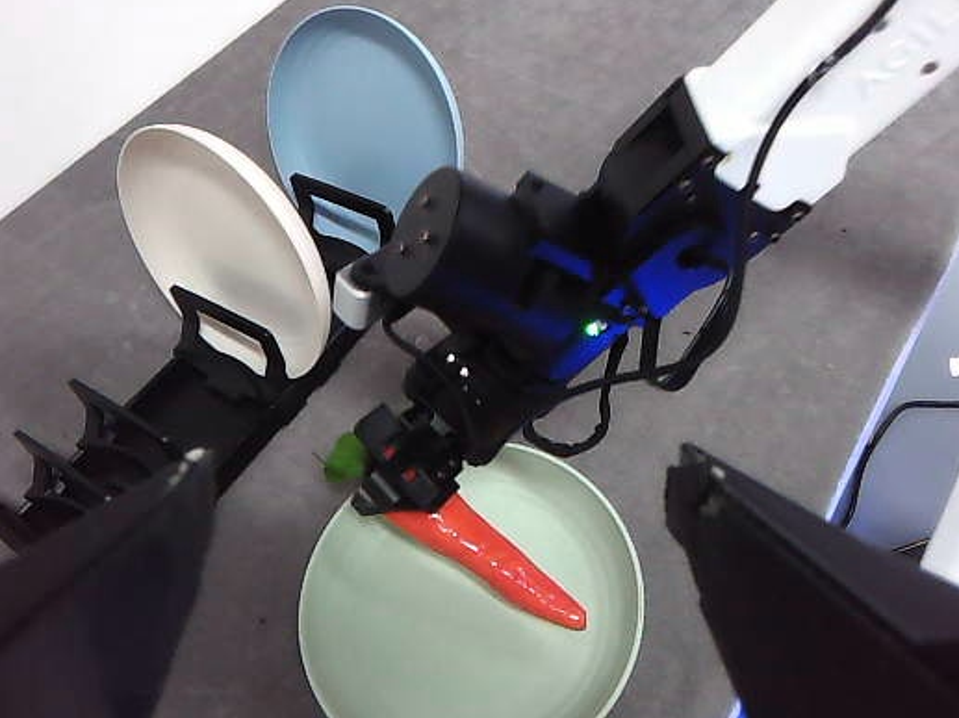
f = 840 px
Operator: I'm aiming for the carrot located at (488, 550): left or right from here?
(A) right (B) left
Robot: (A)
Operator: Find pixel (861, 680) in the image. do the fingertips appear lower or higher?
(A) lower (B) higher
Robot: (B)
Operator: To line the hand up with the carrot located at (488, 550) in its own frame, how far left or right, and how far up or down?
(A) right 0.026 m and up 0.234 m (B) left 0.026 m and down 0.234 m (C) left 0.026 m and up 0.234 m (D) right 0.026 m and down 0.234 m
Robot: (D)
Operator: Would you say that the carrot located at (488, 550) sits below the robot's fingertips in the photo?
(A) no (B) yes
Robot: (B)
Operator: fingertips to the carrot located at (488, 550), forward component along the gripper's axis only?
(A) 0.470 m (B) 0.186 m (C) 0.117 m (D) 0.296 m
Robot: (D)
